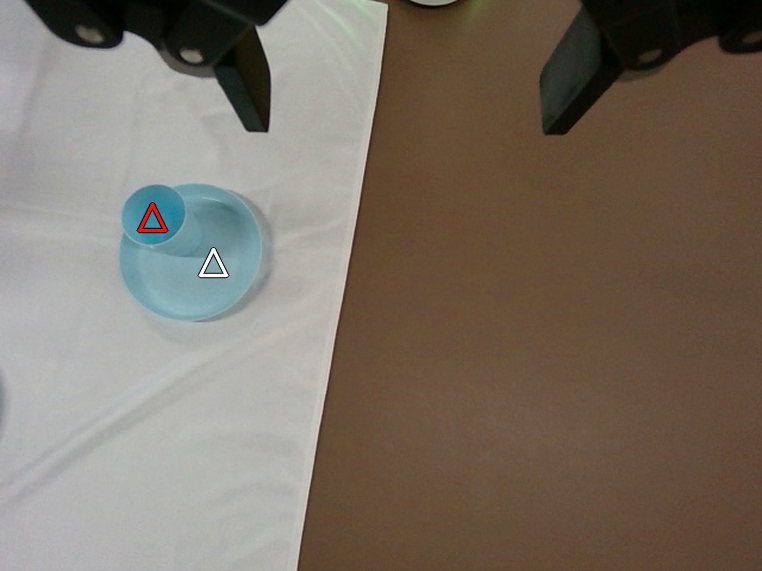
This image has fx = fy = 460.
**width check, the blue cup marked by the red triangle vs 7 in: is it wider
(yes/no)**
no

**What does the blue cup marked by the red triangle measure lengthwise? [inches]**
4.1

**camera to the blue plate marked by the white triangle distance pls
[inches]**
24.0

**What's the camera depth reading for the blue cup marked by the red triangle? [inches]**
21.7

